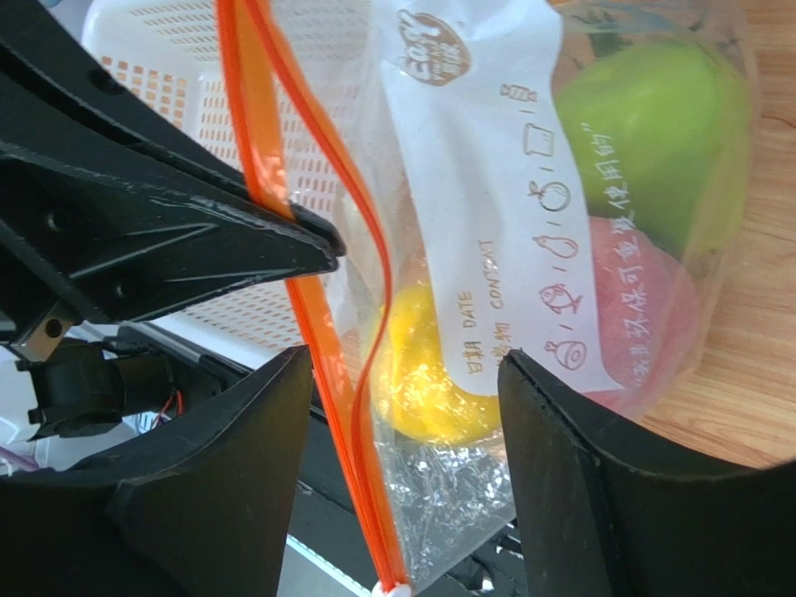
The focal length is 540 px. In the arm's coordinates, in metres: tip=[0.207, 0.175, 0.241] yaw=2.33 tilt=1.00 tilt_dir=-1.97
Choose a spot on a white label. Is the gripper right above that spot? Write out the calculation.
White label: at (491, 211)
Spot straight below the gripper: (459, 347)
Error right in the picture ~ 0.016 m
Error up in the picture ~ 0.043 m
Picture right, in the arm's axes = (cos(yaw), sin(yaw)) = (cos(2.33), sin(2.33)) = (-0.688, 0.725)
Picture up, in the arm's axes = (-sin(yaw), cos(yaw)) = (-0.725, -0.688)
Move = error right * picture right + error up * picture up = 0.016 * (-0.688, 0.725) + 0.043 * (-0.725, -0.688) = (-0.042, -0.018) m
New position = tip + move = (0.207, 0.175) + (-0.042, -0.018) = (0.165, 0.157) m
Length of the move = sqrt((-0.042)**2 + (-0.018)**2) = 0.046 m
Lined up (within 0.02 m)? 0.046 >= 0.02, so no
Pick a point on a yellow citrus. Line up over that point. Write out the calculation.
Yellow citrus: at (429, 374)
Spot straight below the gripper: (459, 347)
Error right in the picture ~ -0.015 m
Error up in the picture ~ -0.011 m
Picture right, in the arm's axes = (cos(yaw), sin(yaw)) = (cos(2.33), sin(2.33)) = (-0.688, 0.725)
Picture up, in the arm's axes = (-sin(yaw), cos(yaw)) = (-0.725, -0.688)
Move = error right * picture right + error up * picture up = -0.015 * (-0.688, 0.725) + (-0.011) * (-0.725, -0.688) = (0.018, -0.003) m
New position = tip + move = (0.207, 0.175) + (0.018, -0.003) = (0.225, 0.172) m
Length of the move = sqrt(0.018**2 + (-0.003)**2) = 0.018 m
Already lined up (within 0.02 m)? 0.018 < 0.02, so yes
